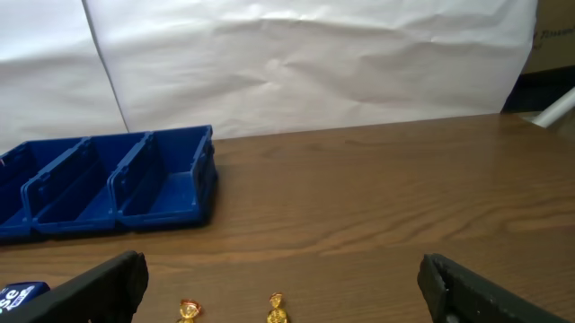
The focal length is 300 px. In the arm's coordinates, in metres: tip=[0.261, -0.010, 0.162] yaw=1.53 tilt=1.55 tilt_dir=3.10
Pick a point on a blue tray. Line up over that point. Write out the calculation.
Blue tray: pixel (83, 184)
Spot straight below the gripper: below the image
Gap right in the image ≈ -0.315 m
Gap up in the image ≈ 0.281 m
Image right, in the arm's axes = (cos(yaw), sin(yaw)) = (cos(1.53), sin(1.53)) = (0.041, 0.999)
Image up, in the arm's axes = (-sin(yaw), cos(yaw)) = (-0.999, 0.041)
Move = gap right · image right + gap up · image up = -0.315 · (0.041, 0.999) + 0.281 · (-0.999, 0.041) = (-0.294, -0.303) m
New position = tip + move = (0.261, -0.010) + (-0.294, -0.303) = (-0.033, -0.313) m
Distance to move = √((-0.294)² + (-0.303)²) = 0.422 m
Already lined up (within 0.02 m)? 0.422 ≥ 0.02, so no
